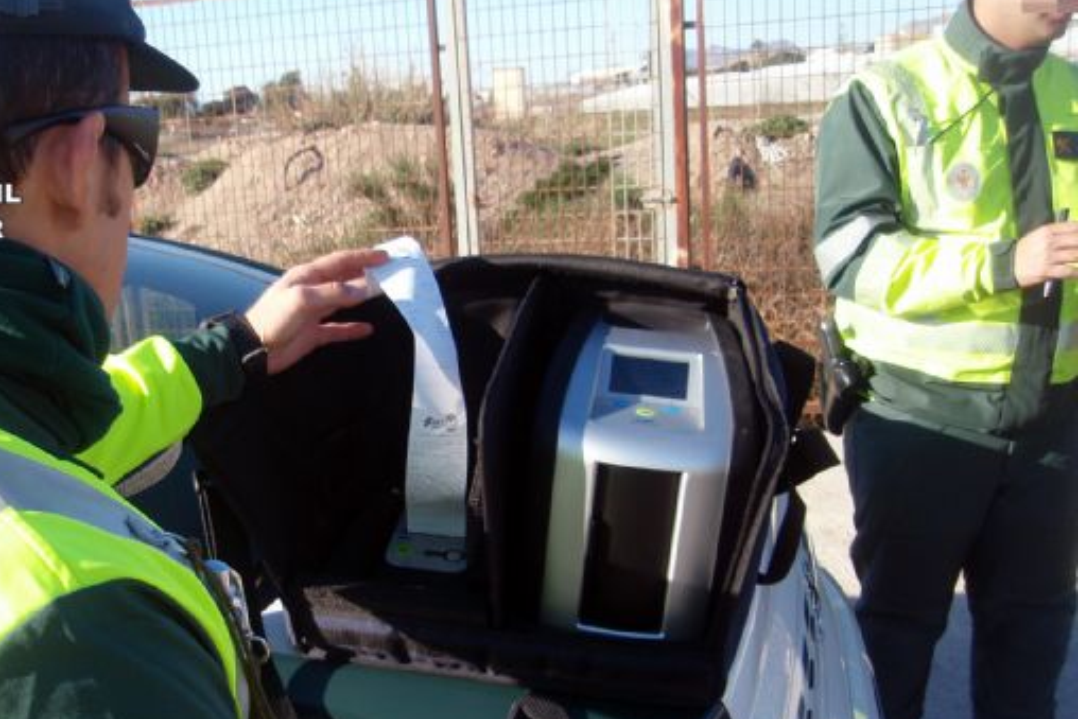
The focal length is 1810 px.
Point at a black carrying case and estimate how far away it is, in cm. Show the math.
Location: (510, 376)
Endpoints: (209, 529), (790, 427)
Apparent span = sqrt((790 - 209)^2 + (529 - 427)^2) = 590 px
Real span: about 48.4 cm
Depth = focal length * real span / apparent span = 1810 * 48.4 / 590 = 148.5 cm
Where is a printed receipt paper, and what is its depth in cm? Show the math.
Location: (427, 416)
Endpoints: (410, 238), (440, 569)
Apparent span = sqrt((440 - 410)^2 + (569 - 238)^2) = 332 px
Real span: about 27.7 cm
Depth = focal length * real span / apparent span = 1810 * 27.7 / 332 = 151.0 cm
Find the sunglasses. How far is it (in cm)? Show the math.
Location: (117, 128)
Endpoints: (9, 126), (158, 138)
Apparent span = sqrt((158 - 9)^2 + (138 - 126)^2) = 149 px
Real span: about 9.3 cm
Depth = focal length * real span / apparent span = 1810 * 9.3 / 149 = 113.0 cm
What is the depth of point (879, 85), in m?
1.814
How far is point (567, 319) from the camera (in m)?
1.567
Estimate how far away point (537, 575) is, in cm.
145.0
